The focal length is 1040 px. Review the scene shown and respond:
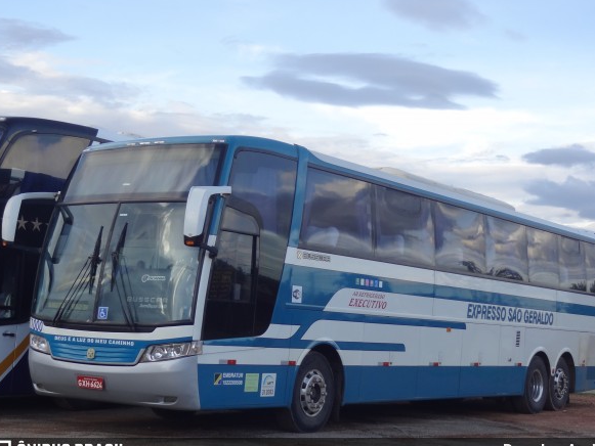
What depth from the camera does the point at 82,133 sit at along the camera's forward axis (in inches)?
612

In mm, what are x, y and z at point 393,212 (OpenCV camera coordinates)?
(1392, -155, 15108)

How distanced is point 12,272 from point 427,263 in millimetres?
6054

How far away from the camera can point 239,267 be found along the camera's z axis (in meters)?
12.0

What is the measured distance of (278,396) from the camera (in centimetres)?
1247

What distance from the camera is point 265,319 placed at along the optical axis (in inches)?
485

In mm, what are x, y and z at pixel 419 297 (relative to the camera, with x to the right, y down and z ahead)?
(1807, 1101, 15487)

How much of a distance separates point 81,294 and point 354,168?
14.5 feet

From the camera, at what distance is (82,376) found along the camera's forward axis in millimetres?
11735

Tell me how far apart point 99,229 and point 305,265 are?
2593 millimetres

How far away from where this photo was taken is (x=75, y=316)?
470 inches

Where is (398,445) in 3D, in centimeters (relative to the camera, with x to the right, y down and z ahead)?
(121, 265, 1244)

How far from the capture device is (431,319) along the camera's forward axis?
1590 centimetres

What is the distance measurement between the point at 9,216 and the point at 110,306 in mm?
1920

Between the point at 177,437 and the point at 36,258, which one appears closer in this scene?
the point at 177,437

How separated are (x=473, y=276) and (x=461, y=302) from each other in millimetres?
691

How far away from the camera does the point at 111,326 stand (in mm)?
11595

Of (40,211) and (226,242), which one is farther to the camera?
(40,211)

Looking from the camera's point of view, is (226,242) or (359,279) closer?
(226,242)

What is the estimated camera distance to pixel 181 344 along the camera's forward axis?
11.2 meters

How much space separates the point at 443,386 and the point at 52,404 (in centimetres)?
602
